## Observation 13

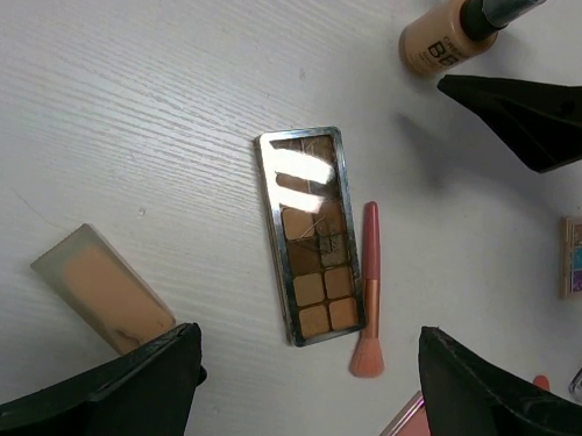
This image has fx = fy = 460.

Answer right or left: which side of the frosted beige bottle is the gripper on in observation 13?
left
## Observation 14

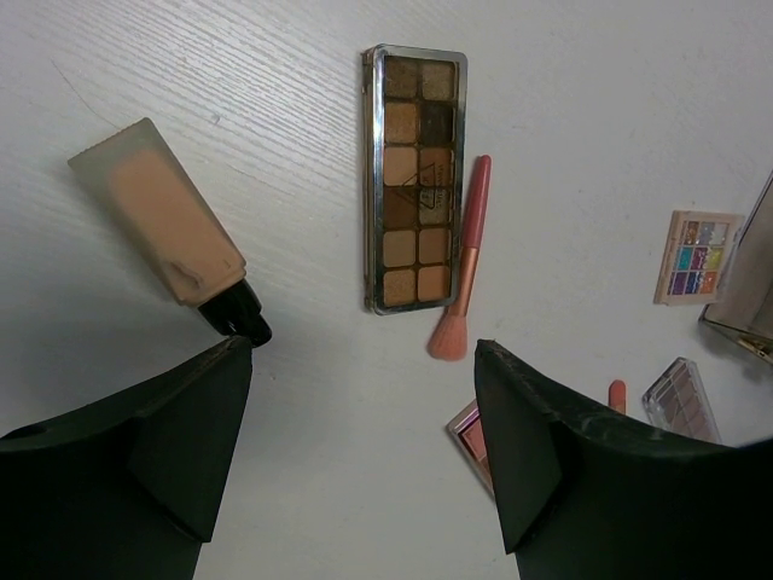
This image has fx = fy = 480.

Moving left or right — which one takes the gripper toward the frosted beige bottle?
left
